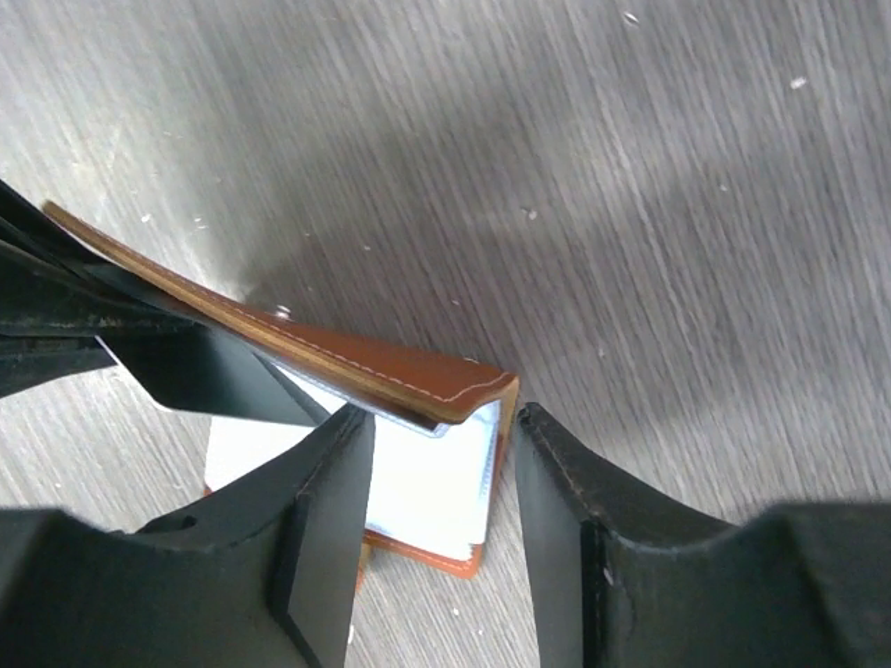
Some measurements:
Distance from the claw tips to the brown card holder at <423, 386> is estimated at 1.5 cm.
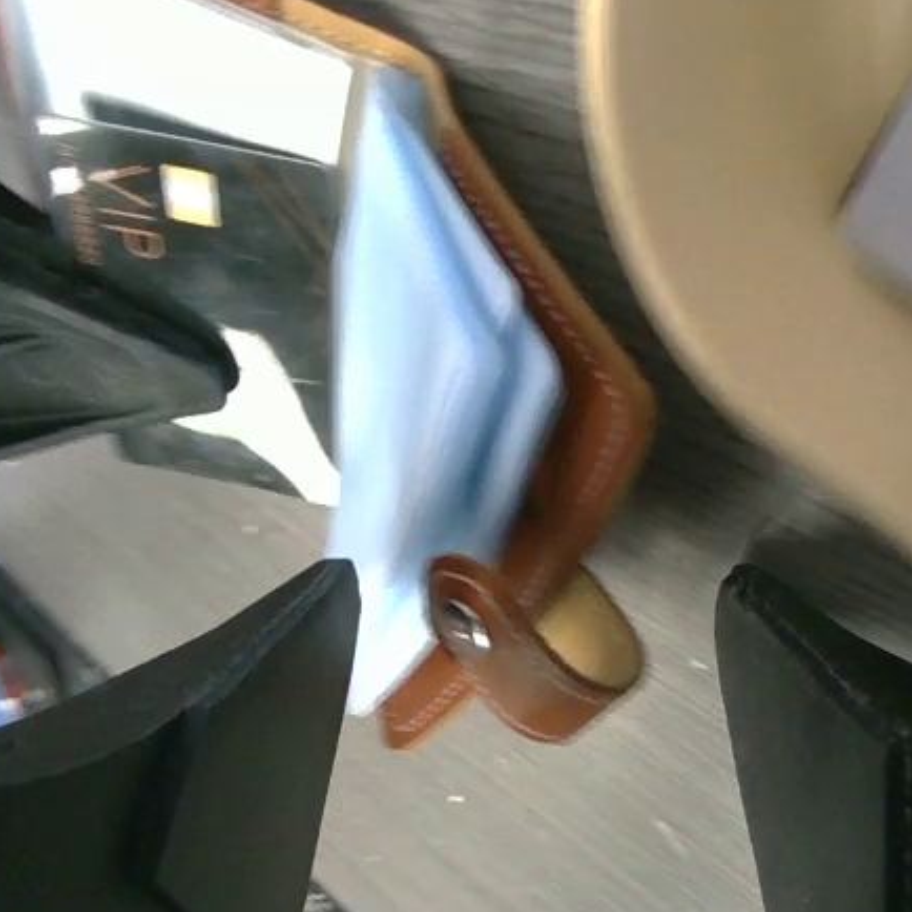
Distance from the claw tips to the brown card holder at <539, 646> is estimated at 2.5 cm.
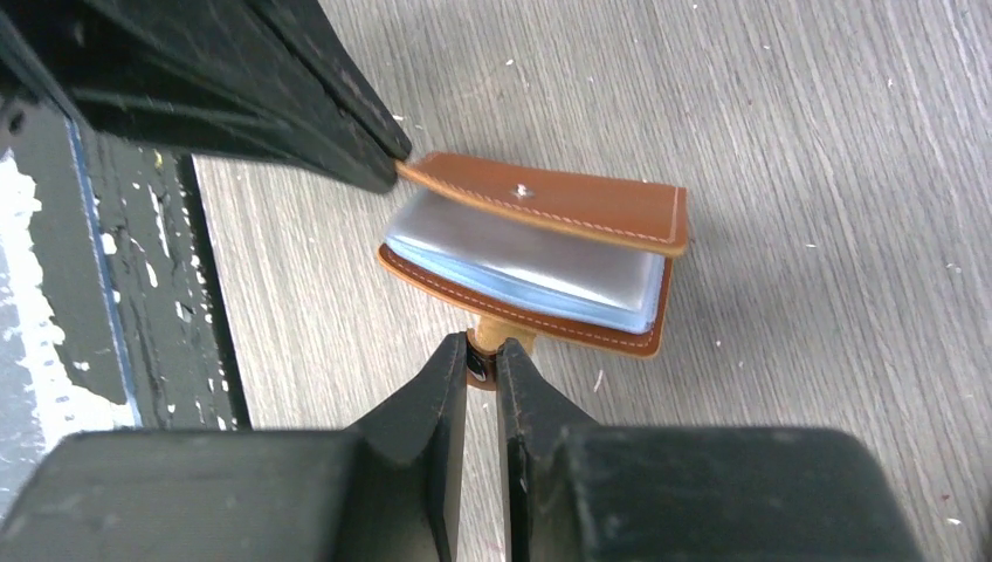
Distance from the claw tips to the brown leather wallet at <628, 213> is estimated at 5.7 cm.
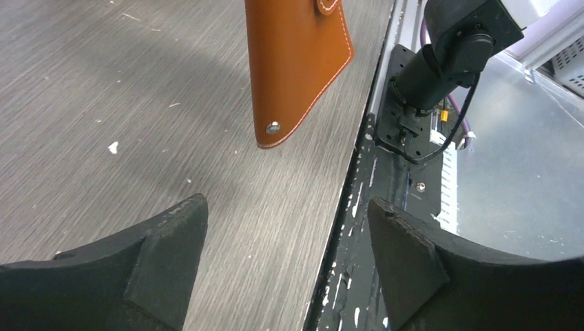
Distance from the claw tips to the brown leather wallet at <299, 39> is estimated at 7.6 cm.
